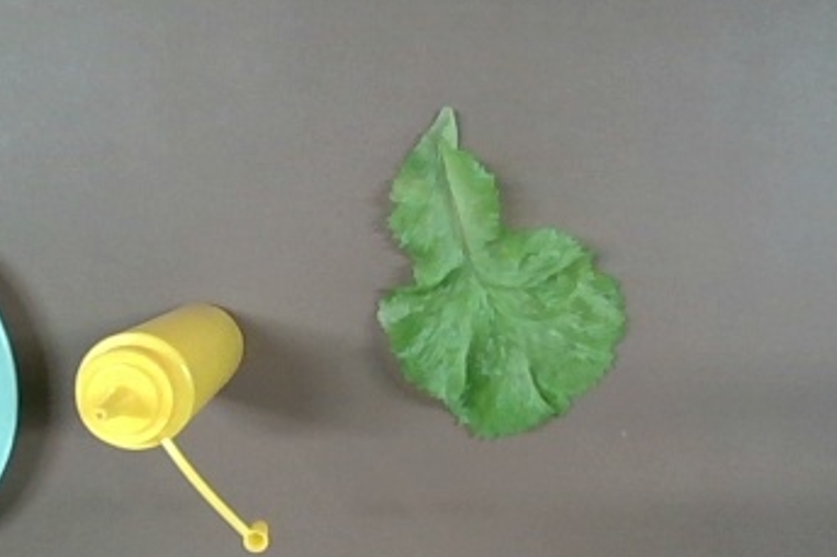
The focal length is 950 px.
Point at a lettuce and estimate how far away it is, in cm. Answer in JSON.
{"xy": [492, 305], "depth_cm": 49.6}
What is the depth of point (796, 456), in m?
0.514
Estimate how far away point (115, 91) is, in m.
0.492
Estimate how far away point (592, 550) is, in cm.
52.4
